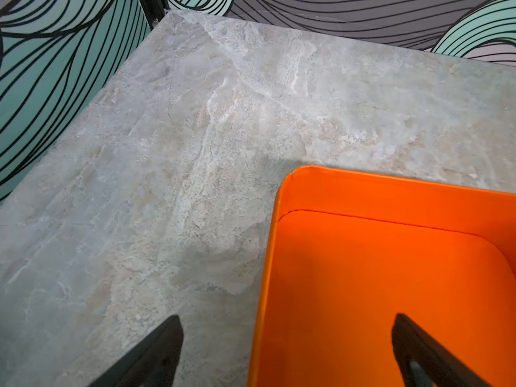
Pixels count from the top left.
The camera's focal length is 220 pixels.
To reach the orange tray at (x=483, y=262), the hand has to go right.
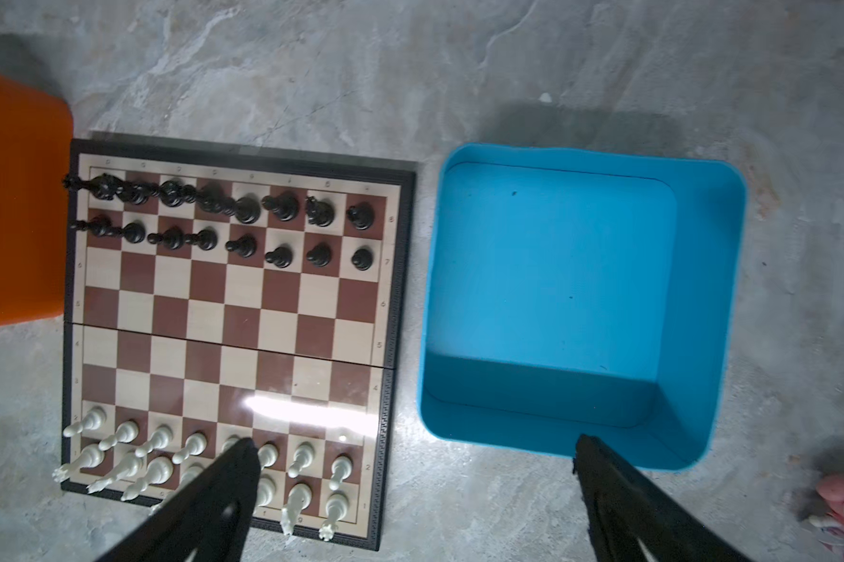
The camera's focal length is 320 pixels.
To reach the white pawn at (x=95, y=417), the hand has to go left.
